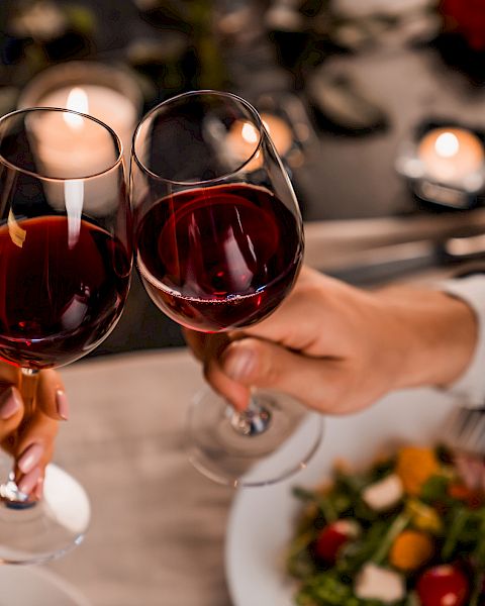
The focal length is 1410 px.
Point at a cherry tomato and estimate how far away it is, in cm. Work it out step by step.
Position in the image: (333, 539)
Edge pixels: (319, 557), (349, 521)
Apparent size = √((349 − 319)² + (557 − 521)²) = 47 px
Physical size ≈ 2.7 cm
Depth = focal length × physical size ÷ apparent size = 1410 × 2.7 ÷ 47 = 81.0 cm
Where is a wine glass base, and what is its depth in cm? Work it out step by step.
Position in the image: (252, 448)
Edge pixels: (187, 441), (320, 438)
Apparent size = √((320 − 187)² + (441 − 438)²) = 133 px
Physical size ≈ 7.9 cm
Depth = focal length × physical size ÷ apparent size = 1410 × 7.9 ÷ 133 = 83.8 cm
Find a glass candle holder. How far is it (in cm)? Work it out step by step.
Position in the image: (89, 94)
Edge pixels: (31, 80), (141, 108)
Apparent size = √((141 − 31)² + (108 − 80)²) = 114 px
Physical size ≈ 8.2 cm
Depth = focal length × physical size ÷ apparent size = 1410 × 8.2 ÷ 114 = 101.4 cm
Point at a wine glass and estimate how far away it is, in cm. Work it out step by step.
Position in the image: (221, 264)
Edge pixels: (194, 91), (258, 485)
Apparent size = √((258 − 194)² + (485 − 91)²) = 399 px
Physical size ≈ 18.6 cm
Depth = focal length × physical size ÷ apparent size = 1410 × 18.6 ÷ 399 = 65.7 cm
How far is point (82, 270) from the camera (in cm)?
63.1
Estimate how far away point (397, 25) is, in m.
1.124
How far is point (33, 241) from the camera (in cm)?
62.3
